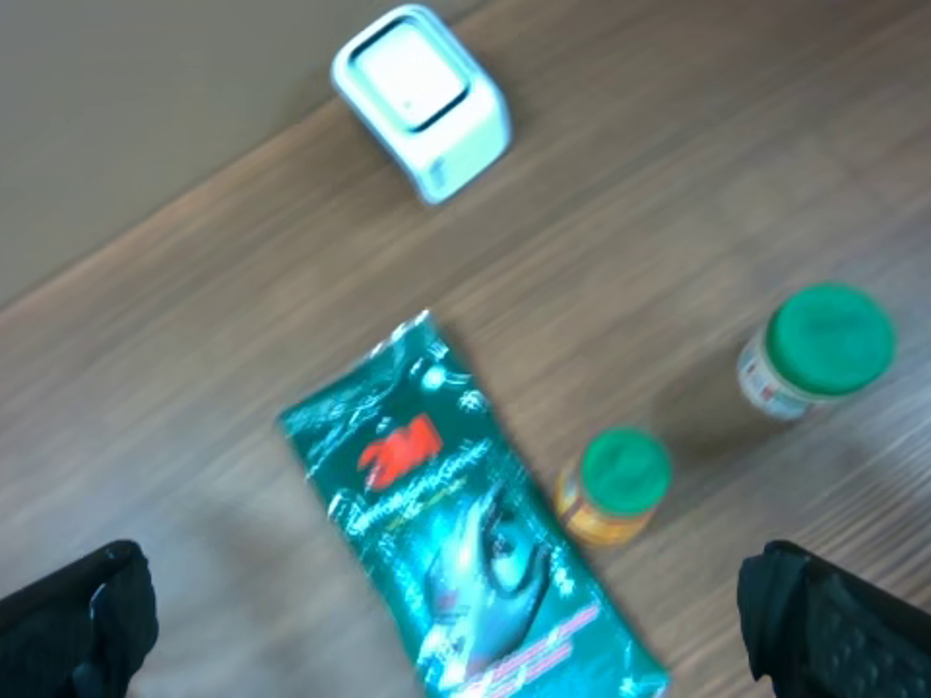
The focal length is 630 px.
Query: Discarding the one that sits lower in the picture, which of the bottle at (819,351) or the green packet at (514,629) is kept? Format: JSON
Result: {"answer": "the bottle"}
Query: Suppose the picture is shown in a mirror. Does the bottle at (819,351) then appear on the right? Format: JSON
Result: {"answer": "no"}
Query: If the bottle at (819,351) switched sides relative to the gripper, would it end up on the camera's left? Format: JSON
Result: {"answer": "yes"}
